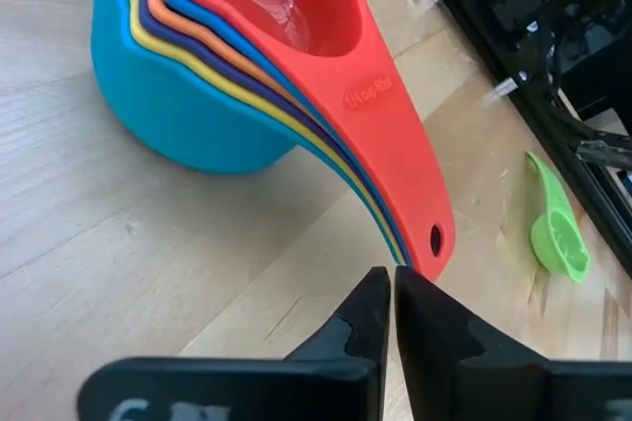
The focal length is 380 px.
Q1. How far left or right, up or down, and forward or back must the fingertips move to reach the red cup at pixel (362, 81)? Answer in metres. Tell me briefly.
A1. I'd say 0.008 meters to the left, 0.054 meters up and 0.021 meters forward.

